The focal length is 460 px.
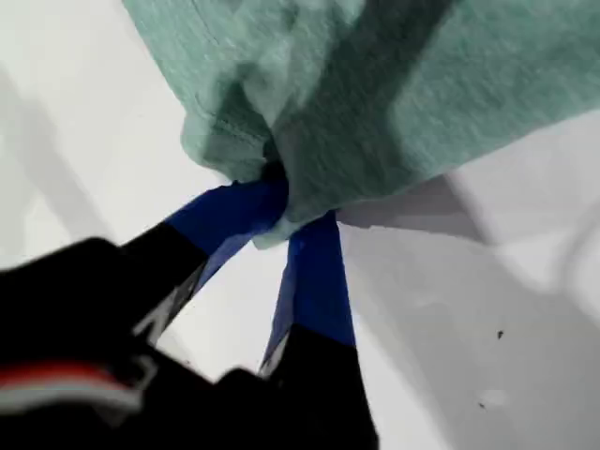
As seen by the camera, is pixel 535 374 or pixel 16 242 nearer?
pixel 535 374

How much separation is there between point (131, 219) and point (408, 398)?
0.443ft

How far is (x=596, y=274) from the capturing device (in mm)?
115

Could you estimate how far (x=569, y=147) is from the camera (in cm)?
10.6

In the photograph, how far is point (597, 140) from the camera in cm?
10.2

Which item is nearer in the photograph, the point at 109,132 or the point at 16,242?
the point at 109,132

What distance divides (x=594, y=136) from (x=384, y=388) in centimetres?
11.1

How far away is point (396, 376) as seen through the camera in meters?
0.17

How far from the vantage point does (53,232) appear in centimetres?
24.1

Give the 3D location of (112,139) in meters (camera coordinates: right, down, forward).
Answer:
(-0.074, -0.035, 0.185)

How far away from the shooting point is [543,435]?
14.5 cm

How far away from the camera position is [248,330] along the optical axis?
0.20m

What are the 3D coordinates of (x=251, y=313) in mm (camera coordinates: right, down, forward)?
(-19, 37, 190)

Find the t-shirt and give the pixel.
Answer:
(375, 104)

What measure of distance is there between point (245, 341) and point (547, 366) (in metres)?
0.12

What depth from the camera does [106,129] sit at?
0.18 metres

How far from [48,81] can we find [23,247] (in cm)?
11.8
